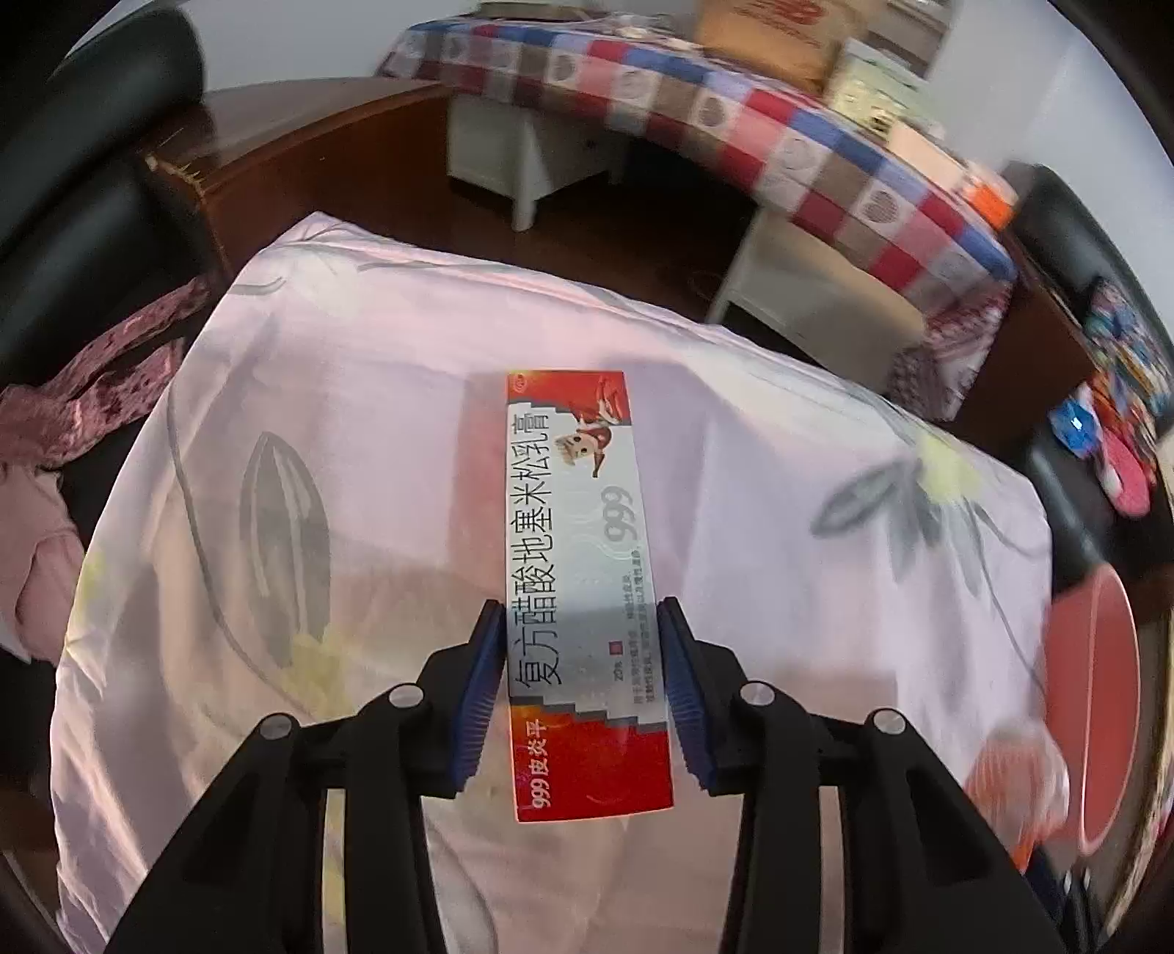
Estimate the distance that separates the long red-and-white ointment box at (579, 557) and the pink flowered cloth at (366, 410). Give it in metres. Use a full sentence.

The direct distance between the long red-and-white ointment box at (579, 557) and the pink flowered cloth at (366, 410) works out to 0.102 metres.

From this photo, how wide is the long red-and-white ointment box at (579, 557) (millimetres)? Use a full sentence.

The width across the long red-and-white ointment box at (579, 557) works out to 38 millimetres.

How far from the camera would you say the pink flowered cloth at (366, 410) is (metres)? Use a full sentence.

In this image, the depth of the pink flowered cloth at (366, 410) is roughly 0.157 metres.

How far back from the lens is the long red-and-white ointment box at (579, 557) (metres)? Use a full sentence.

The distance from the camera to the long red-and-white ointment box at (579, 557) is 0.123 metres.

